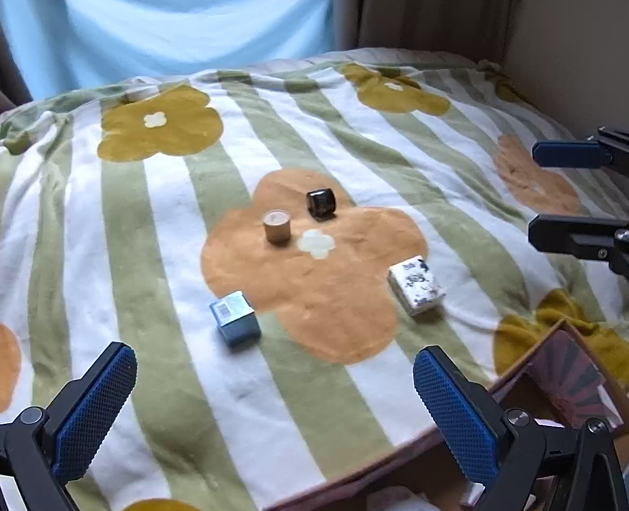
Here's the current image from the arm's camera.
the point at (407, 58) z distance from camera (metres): 0.864
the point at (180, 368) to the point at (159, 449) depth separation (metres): 0.053
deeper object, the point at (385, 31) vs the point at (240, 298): point at (385, 31)
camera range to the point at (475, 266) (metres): 0.407
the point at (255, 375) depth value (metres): 0.315
